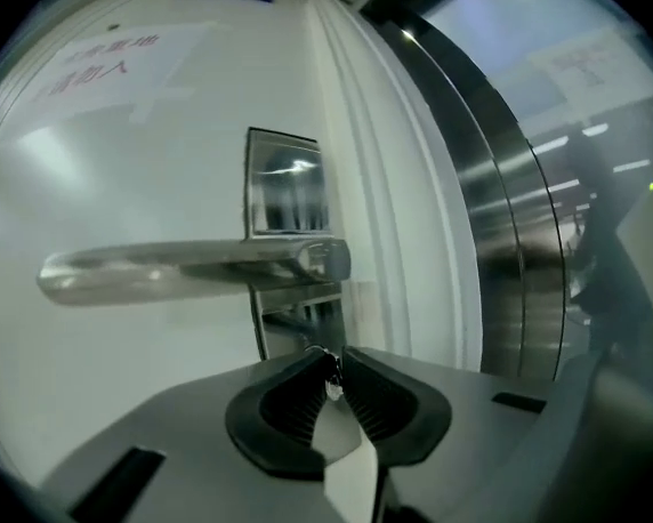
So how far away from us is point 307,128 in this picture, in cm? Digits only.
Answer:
15.0
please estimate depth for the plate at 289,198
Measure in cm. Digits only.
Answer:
13.0
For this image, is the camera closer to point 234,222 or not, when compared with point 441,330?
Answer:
yes
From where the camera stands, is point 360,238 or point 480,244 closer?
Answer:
point 360,238
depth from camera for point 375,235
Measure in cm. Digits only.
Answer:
13.4
